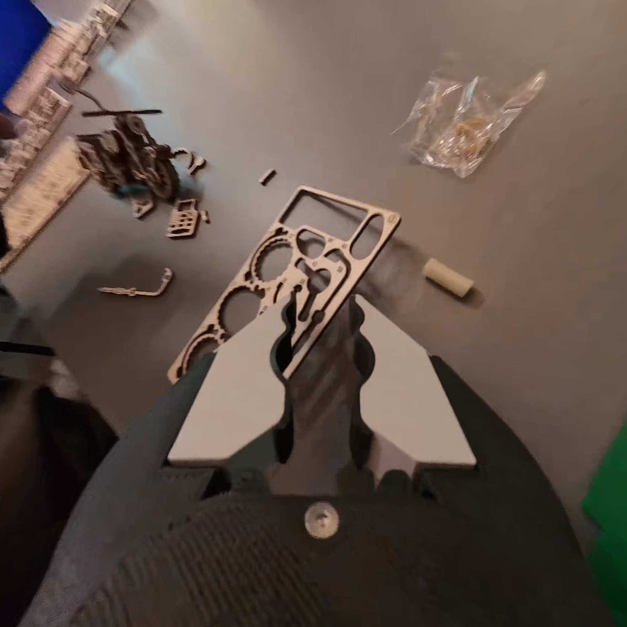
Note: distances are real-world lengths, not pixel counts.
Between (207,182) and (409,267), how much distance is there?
7.58 inches

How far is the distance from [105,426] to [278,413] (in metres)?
0.27

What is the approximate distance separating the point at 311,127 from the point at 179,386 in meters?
0.22

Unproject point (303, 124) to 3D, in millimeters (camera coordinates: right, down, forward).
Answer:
(-7, -146, 227)

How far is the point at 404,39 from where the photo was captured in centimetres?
20.9

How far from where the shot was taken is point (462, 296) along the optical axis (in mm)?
146

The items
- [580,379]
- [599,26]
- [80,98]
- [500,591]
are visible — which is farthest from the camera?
[80,98]

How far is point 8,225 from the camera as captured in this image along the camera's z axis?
372mm

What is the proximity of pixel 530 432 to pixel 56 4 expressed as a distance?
0.92 metres

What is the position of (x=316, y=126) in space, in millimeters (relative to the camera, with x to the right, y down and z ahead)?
(3, -142, 221)

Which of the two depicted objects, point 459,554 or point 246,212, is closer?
point 459,554

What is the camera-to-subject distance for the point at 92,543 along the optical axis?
0.05m

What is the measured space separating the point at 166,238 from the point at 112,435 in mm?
184

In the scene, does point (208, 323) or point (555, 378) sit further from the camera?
point (208, 323)

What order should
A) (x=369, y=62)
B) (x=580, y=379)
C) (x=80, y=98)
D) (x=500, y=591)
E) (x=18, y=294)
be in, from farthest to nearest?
(x=80, y=98) → (x=18, y=294) → (x=369, y=62) → (x=580, y=379) → (x=500, y=591)

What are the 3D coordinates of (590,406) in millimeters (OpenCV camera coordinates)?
(118, 40, 116)

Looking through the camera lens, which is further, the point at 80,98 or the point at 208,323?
the point at 80,98

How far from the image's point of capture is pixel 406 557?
0.04 m

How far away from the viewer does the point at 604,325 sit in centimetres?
12.2

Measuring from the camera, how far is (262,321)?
0.11 metres

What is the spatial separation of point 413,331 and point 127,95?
0.43 metres

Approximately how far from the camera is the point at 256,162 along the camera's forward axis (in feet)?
0.78

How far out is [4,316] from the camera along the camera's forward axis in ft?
5.79
